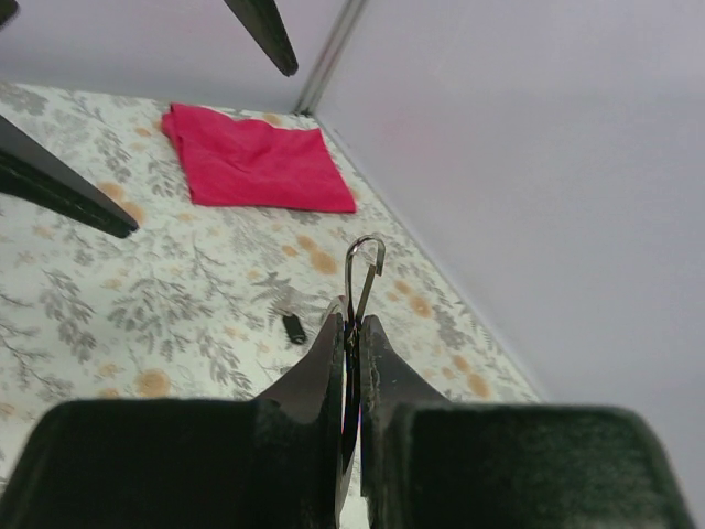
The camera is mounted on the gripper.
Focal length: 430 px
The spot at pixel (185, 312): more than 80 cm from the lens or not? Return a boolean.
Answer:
false
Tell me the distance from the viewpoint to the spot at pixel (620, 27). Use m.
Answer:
around 0.564 m
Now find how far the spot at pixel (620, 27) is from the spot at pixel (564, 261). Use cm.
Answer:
around 32.6 cm
